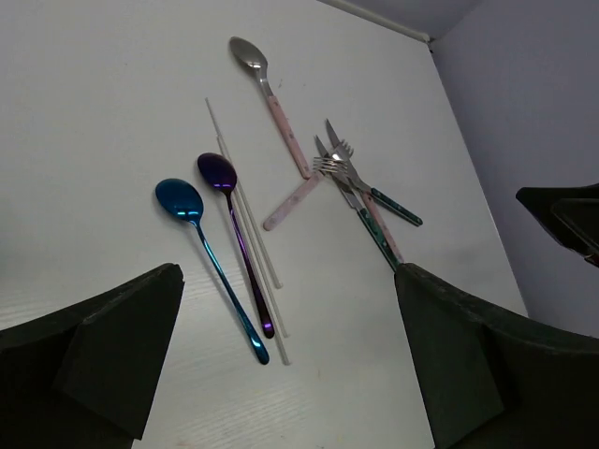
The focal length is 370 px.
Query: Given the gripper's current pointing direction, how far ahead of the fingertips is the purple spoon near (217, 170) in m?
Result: about 0.205 metres
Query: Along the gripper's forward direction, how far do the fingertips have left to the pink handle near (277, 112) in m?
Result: about 0.324 metres
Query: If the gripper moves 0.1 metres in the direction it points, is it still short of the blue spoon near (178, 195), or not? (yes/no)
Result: yes
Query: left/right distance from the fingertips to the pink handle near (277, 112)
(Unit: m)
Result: 0.024 metres left
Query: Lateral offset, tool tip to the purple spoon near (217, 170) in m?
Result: 0.081 metres left
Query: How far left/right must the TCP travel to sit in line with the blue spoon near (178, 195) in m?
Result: 0.111 metres left
